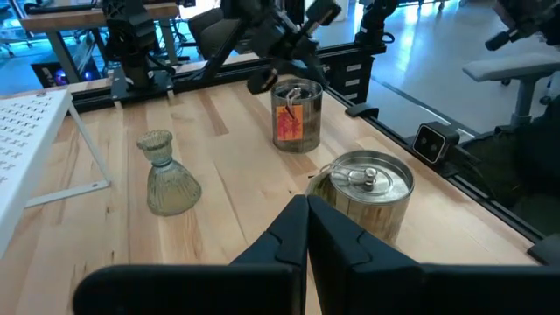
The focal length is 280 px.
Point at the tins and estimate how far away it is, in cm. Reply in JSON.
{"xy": [367, 189], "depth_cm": 26.3}
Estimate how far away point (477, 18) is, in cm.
445.5
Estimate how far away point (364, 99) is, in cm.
89.7
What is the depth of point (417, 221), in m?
0.34
